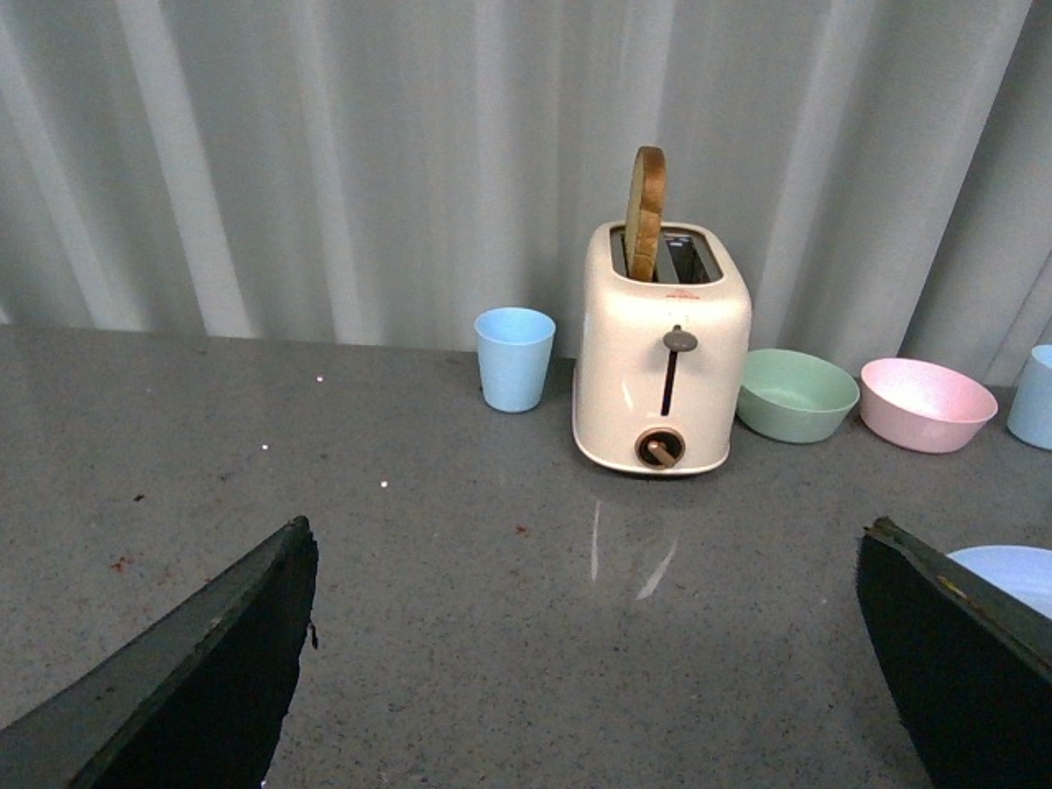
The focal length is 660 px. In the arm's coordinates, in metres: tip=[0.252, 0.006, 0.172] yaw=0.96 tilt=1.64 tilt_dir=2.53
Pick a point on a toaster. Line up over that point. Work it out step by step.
Toaster: pixel (659, 369)
Where the gripper would land: below the picture
Error right in the picture ≈ 0.096 m
Error up in the picture ≈ 0.372 m
Picture right, in the arm's axes = (cos(yaw), sin(yaw)) = (cos(0.96), sin(0.96)) = (0.574, 0.819)
Picture up, in the arm's axes = (-sin(yaw), cos(yaw)) = (-0.819, 0.574)
Move = error right × picture right + error up × picture up = 0.096 × (0.574, 0.819) + 0.372 × (-0.819, 0.574) = (-0.250, 0.292) m
Target = tip + move = (0.252, 0.006) + (-0.250, 0.292) = (0.002, 0.298) m
Distance to move = √((-0.250)² + 0.292²) = 0.384 m
Lined up before the move (within 0.02 m)? 0.384 ≥ 0.02, so no
